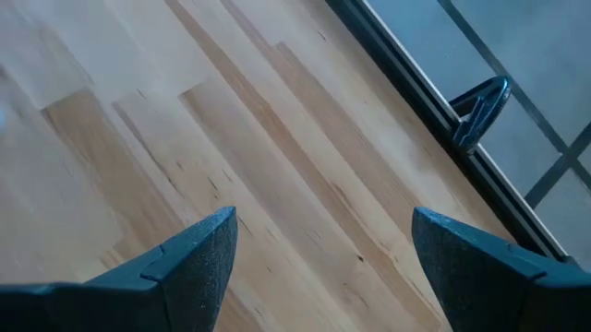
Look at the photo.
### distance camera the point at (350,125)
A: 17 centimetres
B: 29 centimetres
B

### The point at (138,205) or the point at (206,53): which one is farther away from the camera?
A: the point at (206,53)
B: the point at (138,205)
A

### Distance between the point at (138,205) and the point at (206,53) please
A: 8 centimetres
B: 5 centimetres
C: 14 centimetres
C

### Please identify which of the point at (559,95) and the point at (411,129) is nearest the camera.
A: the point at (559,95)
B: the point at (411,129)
B

